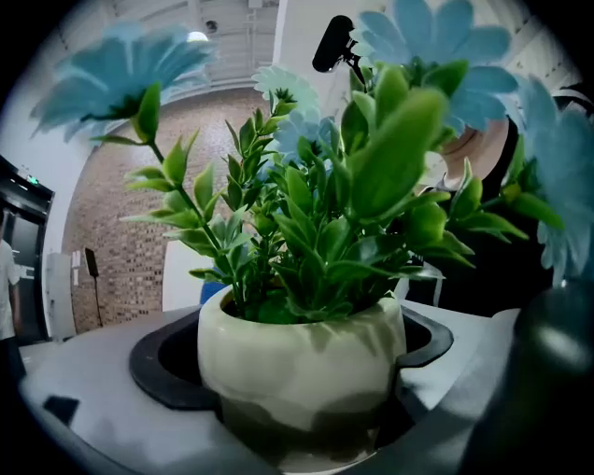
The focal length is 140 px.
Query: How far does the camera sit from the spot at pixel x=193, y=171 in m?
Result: Around 1.61 metres
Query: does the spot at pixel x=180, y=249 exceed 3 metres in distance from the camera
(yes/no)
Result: No
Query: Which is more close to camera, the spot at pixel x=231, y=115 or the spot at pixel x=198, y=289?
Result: The spot at pixel x=198, y=289
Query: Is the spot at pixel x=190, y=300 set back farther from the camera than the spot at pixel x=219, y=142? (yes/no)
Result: No
